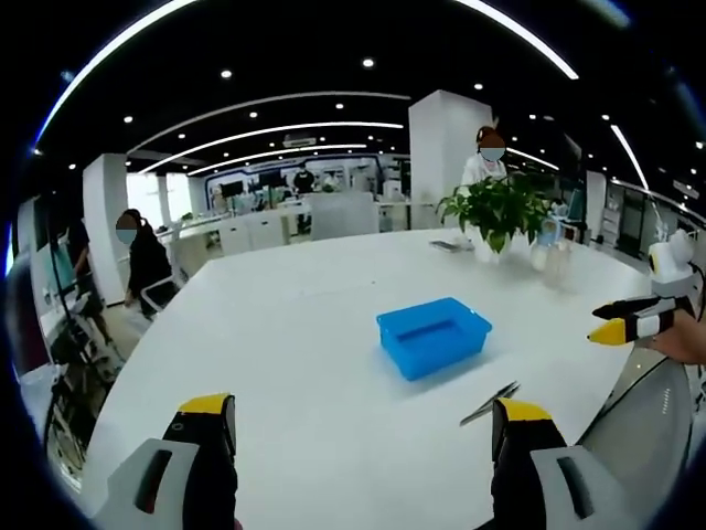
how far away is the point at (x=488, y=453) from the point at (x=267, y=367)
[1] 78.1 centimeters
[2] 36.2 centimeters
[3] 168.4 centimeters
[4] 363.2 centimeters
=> [2]
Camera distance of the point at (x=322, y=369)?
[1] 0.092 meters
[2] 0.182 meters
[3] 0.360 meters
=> [3]
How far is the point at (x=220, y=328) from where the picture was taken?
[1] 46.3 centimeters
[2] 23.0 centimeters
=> [1]
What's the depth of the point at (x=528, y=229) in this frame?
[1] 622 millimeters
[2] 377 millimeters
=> [1]
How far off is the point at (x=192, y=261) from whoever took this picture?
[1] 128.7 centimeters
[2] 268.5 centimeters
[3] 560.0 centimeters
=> [2]
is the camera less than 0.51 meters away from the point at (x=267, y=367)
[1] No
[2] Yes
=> [2]
